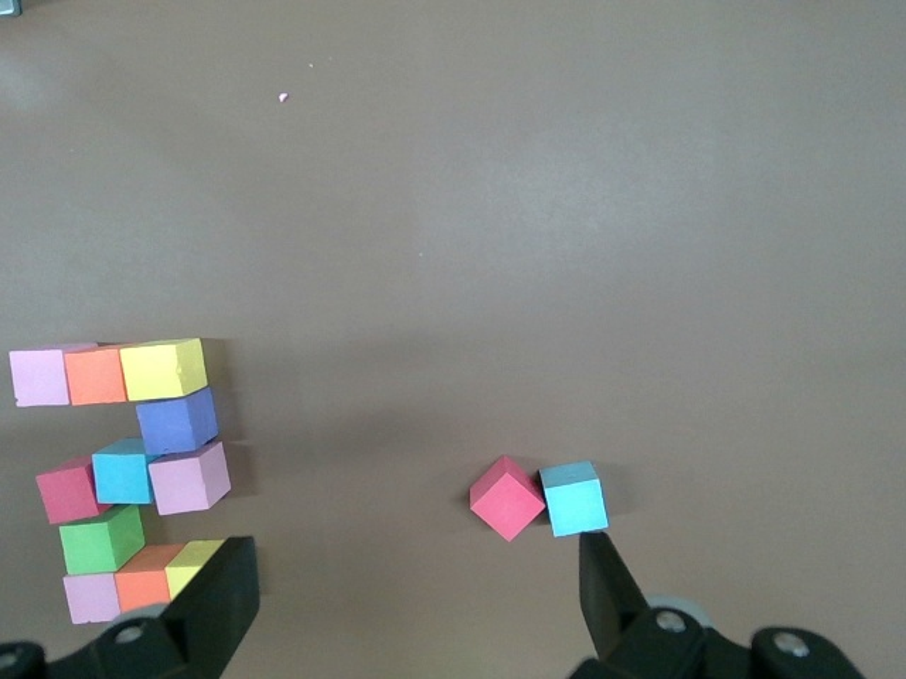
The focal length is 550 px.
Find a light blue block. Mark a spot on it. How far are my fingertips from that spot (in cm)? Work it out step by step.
Where the fingertips would meet: at (420, 541), depth ≈ 16.4 cm
Light blue block: at (574, 488), depth ≈ 60.0 cm
Ahead = object depth − fingertip depth = 60.0 − 16.4 = 43.6 cm
Right of the fingertips ≈ 14.0 cm
Down from the fingertips ≈ 10.2 cm
Straight-line distance = √(ahead² + right² + down²) = √(43.6² + 14.0² + 10.2²) = 46.9 cm
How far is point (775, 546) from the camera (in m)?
0.656
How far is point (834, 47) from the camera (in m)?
0.578
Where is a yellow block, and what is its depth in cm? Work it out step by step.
Position in the image: (159, 368)
Edge pixels: (160, 342), (168, 398)
Size in the image = √((168 − 160)² + (398 − 342)²) = 57 px
Real size ≈ 6.1 cm
Distance from the camera = focal length × real size ÷ size in the image = 550 × 6.1 ÷ 57 = 58.9 cm
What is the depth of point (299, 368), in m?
0.647
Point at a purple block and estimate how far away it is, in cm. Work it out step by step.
Position in the image: (38, 371)
Edge pixels: (52, 346), (56, 405)
Size in the image = √((56 − 52)² + (405 − 346)²) = 59 px
Real size ≈ 6.5 cm
Distance from the camera = focal length × real size ÷ size in the image = 550 × 6.5 ÷ 59 = 60.6 cm
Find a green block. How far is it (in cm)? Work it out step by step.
Position in the image: (99, 543)
Edge pixels: (97, 517), (110, 572)
Size in the image = √((110 − 97)² + (572 − 517)²) = 57 px
Real size ≈ 6.6 cm
Distance from the camera = focal length × real size ÷ size in the image = 550 × 6.6 ÷ 57 = 63.7 cm
